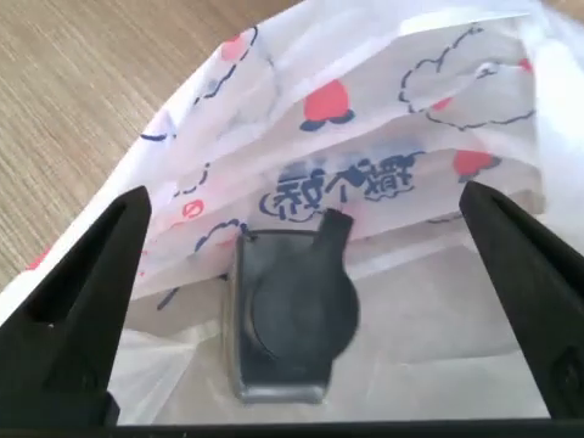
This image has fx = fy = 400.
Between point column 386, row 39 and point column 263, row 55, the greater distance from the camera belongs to point column 386, row 39.
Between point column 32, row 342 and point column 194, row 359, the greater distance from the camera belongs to point column 194, row 359.
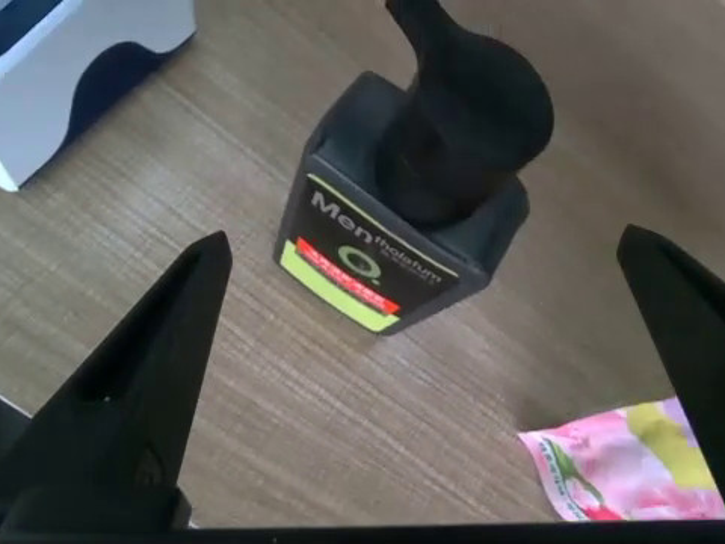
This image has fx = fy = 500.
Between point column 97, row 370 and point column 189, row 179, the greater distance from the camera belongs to point column 189, row 179.
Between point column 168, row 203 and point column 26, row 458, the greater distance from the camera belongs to point column 168, row 203.
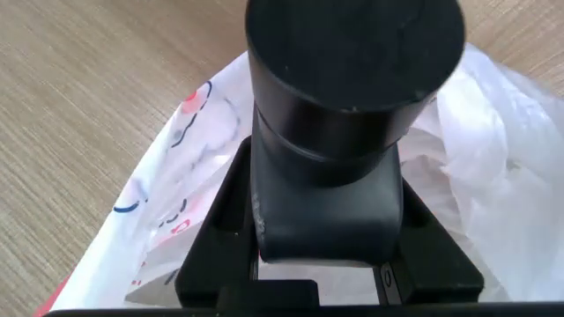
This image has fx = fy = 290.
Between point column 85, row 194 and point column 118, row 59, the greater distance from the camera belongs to point column 118, row 59.
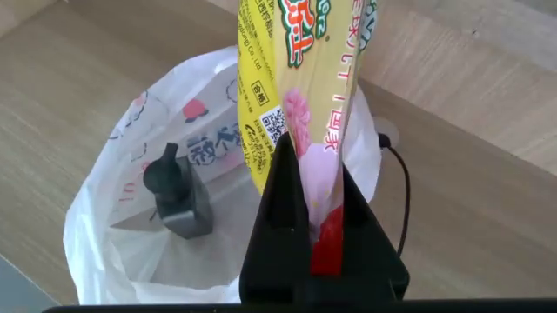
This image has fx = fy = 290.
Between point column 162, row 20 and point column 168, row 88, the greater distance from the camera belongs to point column 162, row 20.
